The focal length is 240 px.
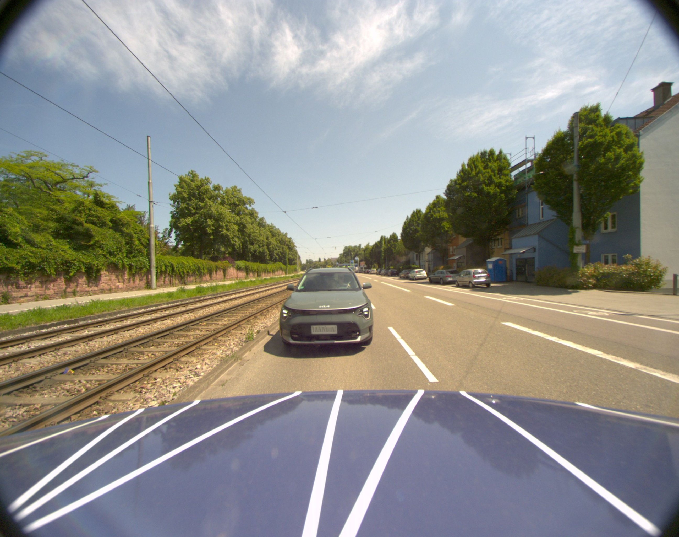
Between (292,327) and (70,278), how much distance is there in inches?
637

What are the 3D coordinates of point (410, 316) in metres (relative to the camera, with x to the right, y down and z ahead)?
(2.32, 1.50, 7.95)

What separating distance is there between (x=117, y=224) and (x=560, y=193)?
29.1 meters

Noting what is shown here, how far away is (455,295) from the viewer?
45.9 ft

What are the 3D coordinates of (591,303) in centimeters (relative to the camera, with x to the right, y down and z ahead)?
(1135, 146, 1080)

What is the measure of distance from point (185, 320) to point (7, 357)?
3.84m

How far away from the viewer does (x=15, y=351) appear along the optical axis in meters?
5.54

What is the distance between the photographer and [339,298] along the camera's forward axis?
499 centimetres

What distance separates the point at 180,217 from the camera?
33.3 m

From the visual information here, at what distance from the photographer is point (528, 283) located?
19496 millimetres

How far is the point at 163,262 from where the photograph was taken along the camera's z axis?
19633mm

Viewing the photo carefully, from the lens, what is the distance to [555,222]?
18.6m

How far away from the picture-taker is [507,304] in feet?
33.7

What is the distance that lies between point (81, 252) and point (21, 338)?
10282 millimetres

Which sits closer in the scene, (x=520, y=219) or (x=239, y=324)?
(x=239, y=324)

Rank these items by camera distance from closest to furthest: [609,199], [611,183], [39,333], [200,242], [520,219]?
[39,333] < [611,183] < [609,199] < [520,219] < [200,242]

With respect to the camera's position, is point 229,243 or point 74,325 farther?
point 229,243

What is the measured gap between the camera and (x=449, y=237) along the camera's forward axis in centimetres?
3474

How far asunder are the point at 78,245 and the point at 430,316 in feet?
63.2

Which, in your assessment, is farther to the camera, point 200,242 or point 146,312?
point 200,242

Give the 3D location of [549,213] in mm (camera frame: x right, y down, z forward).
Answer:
(16962, -4714, 19364)

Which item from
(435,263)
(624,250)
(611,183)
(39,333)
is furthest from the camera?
(435,263)

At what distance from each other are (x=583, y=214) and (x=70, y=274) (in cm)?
2997
